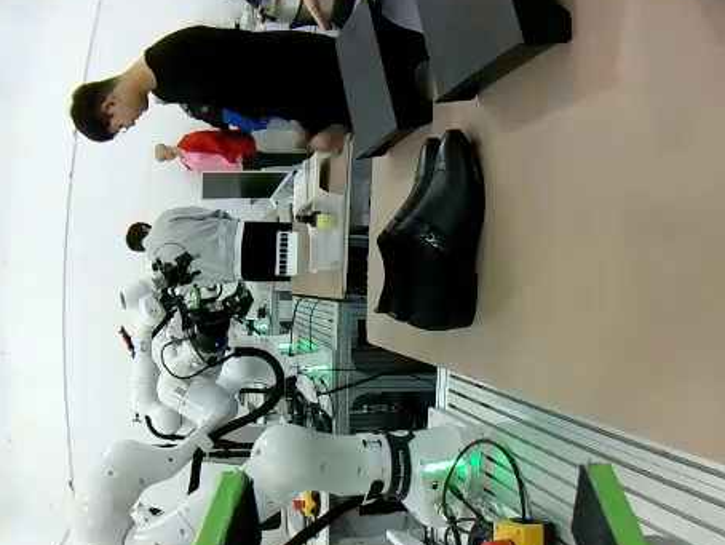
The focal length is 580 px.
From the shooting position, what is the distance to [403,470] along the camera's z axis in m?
0.990

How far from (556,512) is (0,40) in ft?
19.330

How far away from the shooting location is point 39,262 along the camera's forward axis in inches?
177.88

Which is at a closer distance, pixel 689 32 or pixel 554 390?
pixel 689 32

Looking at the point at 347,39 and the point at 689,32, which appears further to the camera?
the point at 347,39

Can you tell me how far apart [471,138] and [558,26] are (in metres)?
0.248

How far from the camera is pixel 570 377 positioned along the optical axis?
0.537 m

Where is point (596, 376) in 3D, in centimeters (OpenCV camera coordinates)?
(21.7, 9.4, 50.0)

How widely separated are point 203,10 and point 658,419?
224.56 inches

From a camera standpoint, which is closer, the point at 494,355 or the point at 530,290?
the point at 530,290

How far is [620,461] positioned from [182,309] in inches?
35.51

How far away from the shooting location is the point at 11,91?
4507mm

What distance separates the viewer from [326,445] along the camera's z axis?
3.131 feet

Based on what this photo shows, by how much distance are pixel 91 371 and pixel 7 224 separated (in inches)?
59.96

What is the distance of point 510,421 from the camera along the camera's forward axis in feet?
2.953

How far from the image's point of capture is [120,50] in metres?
4.850

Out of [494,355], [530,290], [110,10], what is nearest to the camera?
[530,290]

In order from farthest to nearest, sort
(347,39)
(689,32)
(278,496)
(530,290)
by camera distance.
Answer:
(347,39) → (278,496) → (530,290) → (689,32)

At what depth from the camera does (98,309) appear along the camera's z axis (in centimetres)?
462.2

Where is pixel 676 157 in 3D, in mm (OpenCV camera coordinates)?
(250, -97, 413)

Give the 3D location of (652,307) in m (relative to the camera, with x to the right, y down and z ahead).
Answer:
(0.238, 0.026, 0.435)

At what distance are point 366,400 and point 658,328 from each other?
199.1cm

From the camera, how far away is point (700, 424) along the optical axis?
37.1cm
